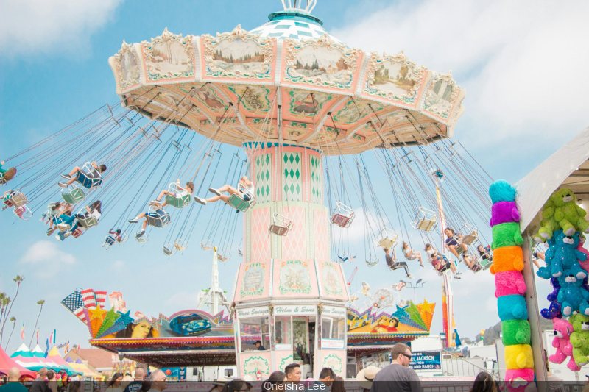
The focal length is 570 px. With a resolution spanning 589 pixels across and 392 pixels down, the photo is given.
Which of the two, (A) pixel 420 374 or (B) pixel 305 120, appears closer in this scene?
(B) pixel 305 120

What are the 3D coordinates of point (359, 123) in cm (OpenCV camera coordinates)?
(205, -229, 1800)

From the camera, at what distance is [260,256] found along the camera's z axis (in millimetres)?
17062

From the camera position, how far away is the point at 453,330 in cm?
3875

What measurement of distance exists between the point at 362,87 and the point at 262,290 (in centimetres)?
630

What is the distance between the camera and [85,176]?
46.3 feet

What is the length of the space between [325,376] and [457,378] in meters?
15.4

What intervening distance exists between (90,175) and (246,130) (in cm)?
543

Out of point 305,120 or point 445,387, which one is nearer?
point 445,387

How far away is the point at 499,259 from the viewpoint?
28.5 feet

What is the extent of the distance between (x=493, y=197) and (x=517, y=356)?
239 cm

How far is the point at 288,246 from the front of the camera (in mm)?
17000

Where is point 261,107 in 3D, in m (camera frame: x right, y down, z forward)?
(-0.99, -2.61, 16.88)

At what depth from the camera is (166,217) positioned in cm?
1417

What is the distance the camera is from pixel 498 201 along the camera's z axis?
8.79 m

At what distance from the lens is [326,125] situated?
18.1m

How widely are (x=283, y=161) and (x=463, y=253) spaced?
5.98 metres

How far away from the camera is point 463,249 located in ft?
52.4

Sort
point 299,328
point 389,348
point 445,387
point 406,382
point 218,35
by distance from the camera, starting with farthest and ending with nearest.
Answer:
point 389,348 → point 299,328 → point 218,35 → point 445,387 → point 406,382

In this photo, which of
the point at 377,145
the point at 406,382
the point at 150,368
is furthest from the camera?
the point at 150,368

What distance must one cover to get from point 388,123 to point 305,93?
143 inches

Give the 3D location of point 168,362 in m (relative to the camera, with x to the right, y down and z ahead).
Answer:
(-5.86, 7.76, 26.56)

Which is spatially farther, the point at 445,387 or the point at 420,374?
the point at 420,374
